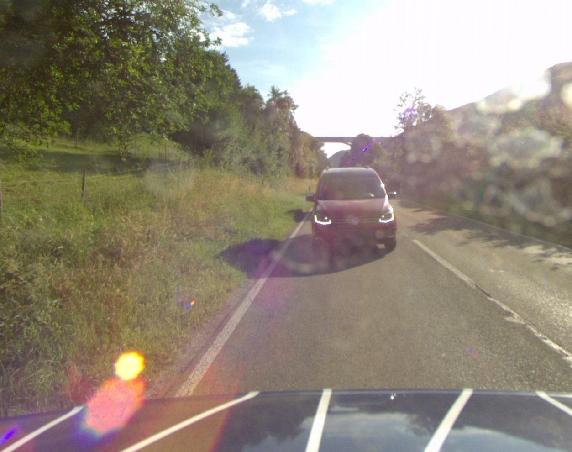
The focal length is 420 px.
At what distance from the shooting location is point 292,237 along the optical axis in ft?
39.4

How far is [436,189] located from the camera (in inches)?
1359

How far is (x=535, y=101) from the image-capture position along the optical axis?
16.9 metres

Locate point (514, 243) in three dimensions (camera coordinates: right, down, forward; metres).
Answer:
(5.53, 0.42, 9.56)

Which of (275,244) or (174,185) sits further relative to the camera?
(174,185)

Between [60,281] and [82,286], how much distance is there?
575 mm

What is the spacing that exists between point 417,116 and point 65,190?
42375 mm

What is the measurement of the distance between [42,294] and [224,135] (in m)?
19.1

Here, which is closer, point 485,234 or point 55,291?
point 55,291

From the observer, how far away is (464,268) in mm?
7135

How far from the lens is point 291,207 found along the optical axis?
62.5 feet

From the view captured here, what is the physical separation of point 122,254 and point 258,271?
2.34m

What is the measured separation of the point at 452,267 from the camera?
23.7 feet

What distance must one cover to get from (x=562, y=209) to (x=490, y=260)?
1051cm

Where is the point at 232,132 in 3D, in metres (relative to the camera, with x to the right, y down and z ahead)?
(-3.06, -5.65, 24.91)

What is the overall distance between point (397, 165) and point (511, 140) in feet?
168

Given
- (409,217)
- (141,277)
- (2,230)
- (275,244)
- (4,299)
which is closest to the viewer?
(4,299)

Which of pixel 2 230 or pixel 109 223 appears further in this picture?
pixel 109 223

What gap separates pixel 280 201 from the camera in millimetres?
23139

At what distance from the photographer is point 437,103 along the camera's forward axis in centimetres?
5271

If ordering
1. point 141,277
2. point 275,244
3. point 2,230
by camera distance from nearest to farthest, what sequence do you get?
1. point 141,277
2. point 2,230
3. point 275,244

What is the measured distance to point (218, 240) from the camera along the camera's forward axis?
410 inches

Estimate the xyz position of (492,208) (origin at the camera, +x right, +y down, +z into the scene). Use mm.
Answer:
(11701, -955, 22357)
